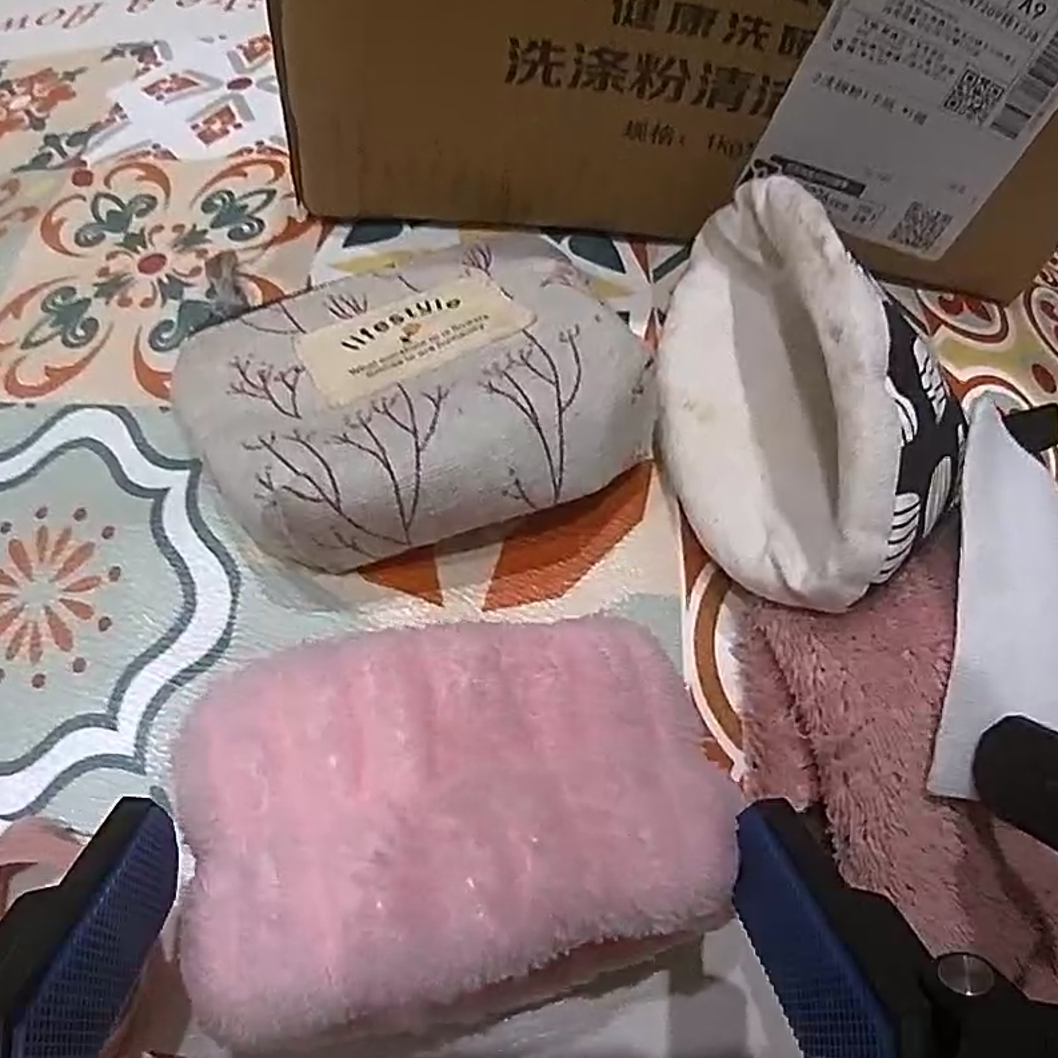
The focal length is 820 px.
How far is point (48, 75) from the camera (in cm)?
25.0
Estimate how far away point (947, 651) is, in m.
0.136
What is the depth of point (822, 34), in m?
0.140
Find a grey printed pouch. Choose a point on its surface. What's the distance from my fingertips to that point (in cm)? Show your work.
Where the fingertips would meet: at (450, 805), depth ≈ 13.1 cm
Grey printed pouch: at (435, 396), depth ≈ 15.2 cm
Forward = object depth − fingertip depth = 15.2 − 13.1 = 2.1 cm
Right of the fingertips ≈ -0.3 cm
Down from the fingertips ≈ -7.2 cm
Total distance = √(forward² + right² + down²) = √(2.1² + (-0.3)² + (-7.2)²) = 7.5 cm
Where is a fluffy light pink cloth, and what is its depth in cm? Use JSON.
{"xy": [458, 818], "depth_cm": 10.3}
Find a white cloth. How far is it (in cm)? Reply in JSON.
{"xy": [1029, 650], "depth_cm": 13.3}
